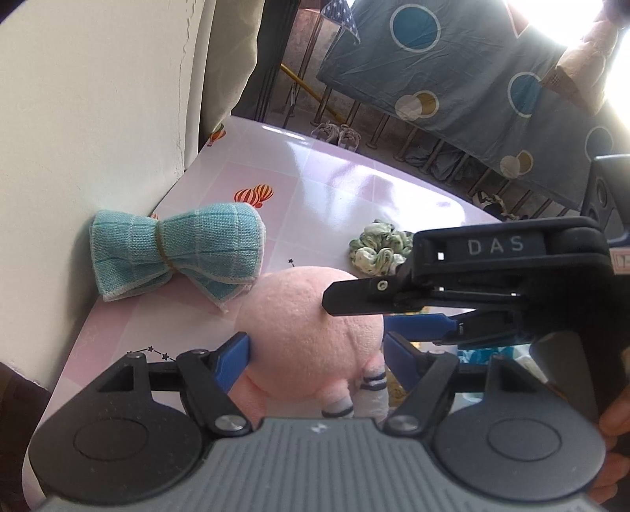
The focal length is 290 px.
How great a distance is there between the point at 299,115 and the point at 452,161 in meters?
0.781

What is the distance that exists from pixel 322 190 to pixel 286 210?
0.199 feet

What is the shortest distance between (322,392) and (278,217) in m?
0.204

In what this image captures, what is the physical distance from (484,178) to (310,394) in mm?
1520

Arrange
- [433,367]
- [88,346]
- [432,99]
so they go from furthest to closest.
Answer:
[432,99], [88,346], [433,367]

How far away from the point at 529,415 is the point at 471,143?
1405mm

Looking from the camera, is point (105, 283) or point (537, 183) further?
point (537, 183)

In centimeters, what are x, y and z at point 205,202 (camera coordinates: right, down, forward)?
(-12.1, -7.1, 29.4)

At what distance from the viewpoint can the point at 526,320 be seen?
11.2 centimetres

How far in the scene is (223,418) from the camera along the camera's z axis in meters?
0.061

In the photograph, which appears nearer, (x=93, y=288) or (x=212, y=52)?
(x=93, y=288)

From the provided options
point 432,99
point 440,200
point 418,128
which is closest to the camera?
point 440,200

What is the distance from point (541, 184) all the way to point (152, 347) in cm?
164.2

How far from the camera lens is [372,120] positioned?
126.9cm

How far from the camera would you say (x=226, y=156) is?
34.2 cm

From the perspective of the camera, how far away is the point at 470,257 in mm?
88

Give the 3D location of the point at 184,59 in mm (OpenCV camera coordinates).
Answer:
(-122, -190, 195)

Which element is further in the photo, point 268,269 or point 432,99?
point 432,99

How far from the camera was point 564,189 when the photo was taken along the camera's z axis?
1.087 m

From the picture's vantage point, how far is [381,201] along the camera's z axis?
37.0 centimetres

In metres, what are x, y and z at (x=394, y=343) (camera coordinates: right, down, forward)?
(0.033, 0.033, 0.122)

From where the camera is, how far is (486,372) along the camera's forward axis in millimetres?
80

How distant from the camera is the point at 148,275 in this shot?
0.202 m
